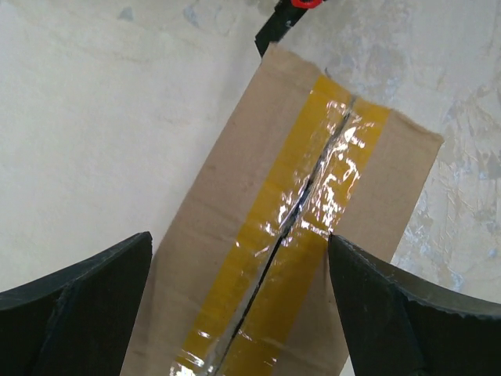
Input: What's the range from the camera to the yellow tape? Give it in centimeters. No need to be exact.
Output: The depth is 15 cm.
